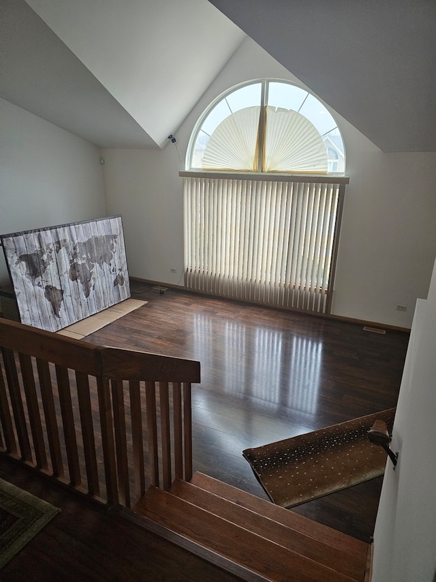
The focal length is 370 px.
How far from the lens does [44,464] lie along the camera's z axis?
178 cm

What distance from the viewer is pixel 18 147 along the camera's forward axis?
470 cm

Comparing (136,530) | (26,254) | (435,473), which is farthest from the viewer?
(26,254)

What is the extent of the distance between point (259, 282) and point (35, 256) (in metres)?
2.75

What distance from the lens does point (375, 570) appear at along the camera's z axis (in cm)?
138

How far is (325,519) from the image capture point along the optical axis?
2.06 m

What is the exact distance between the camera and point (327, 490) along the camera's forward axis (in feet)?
7.40

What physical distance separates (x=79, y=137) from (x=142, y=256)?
1.96 m

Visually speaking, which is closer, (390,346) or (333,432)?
(333,432)

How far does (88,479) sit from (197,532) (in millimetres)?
529

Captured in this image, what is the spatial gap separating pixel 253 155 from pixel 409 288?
8.18 feet

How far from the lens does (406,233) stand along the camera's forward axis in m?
4.14

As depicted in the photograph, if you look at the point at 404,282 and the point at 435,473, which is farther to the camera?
the point at 404,282

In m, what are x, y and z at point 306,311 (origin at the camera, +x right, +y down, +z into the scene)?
(1.17, 0.27, 4.88)

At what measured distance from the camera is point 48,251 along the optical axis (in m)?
4.04

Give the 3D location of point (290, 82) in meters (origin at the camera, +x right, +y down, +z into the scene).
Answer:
(0.85, -2.43, 4.32)

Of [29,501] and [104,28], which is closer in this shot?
[29,501]

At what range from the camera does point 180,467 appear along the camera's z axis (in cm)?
212

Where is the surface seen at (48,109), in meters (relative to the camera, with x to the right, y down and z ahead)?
(-2.11, -2.25, 4.61)

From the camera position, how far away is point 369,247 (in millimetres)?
4359

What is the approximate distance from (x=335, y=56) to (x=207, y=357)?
8.94 ft

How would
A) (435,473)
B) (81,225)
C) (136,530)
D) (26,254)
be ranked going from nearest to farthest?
(435,473) < (136,530) < (26,254) < (81,225)

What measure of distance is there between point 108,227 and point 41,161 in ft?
4.26
